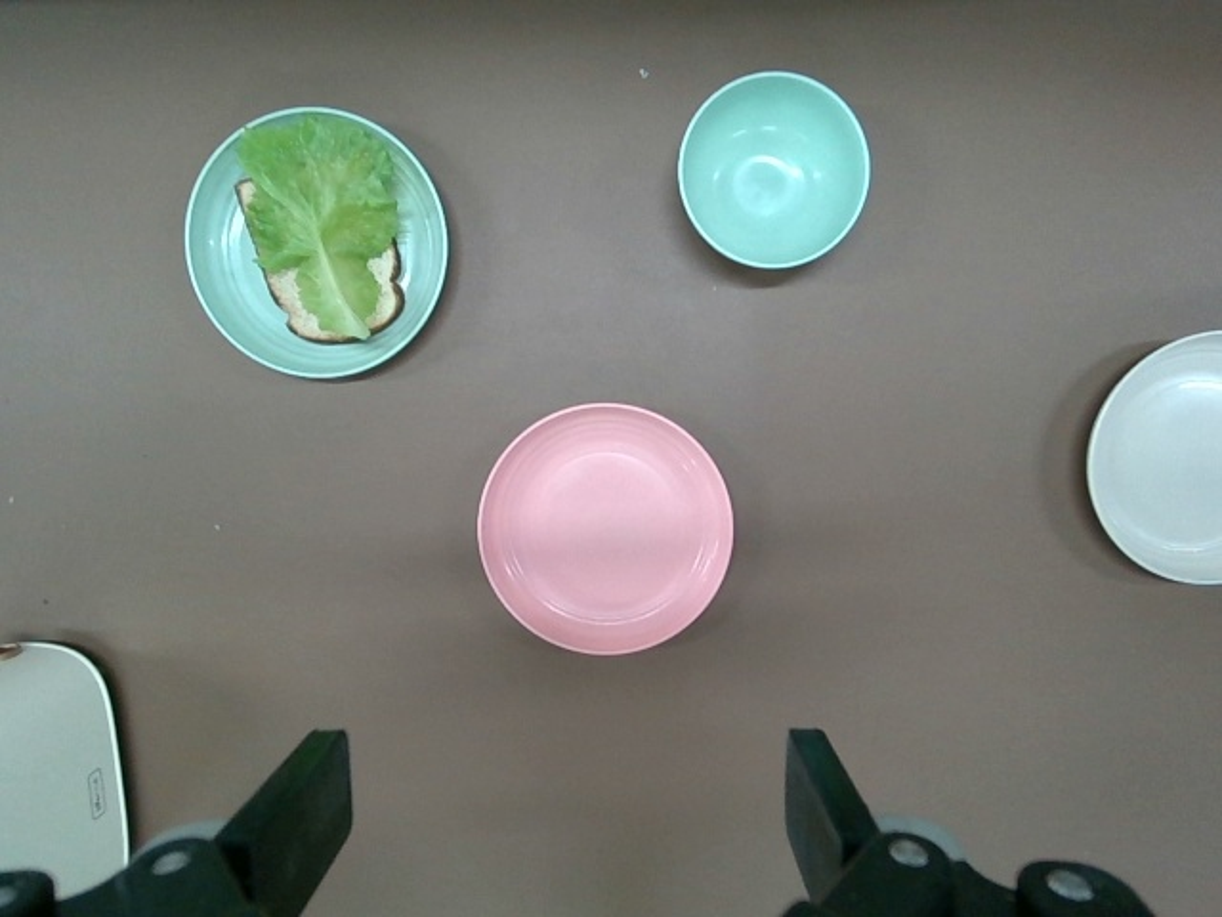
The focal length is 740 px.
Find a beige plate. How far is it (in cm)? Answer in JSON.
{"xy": [1159, 455], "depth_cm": 57.8}
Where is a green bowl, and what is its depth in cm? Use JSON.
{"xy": [774, 169], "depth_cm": 55.6}
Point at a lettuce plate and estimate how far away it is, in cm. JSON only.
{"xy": [316, 243], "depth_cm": 54.8}
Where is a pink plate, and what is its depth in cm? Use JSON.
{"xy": [606, 528], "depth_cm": 59.6}
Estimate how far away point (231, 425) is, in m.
0.595
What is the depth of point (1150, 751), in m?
0.613
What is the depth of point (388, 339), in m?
0.575
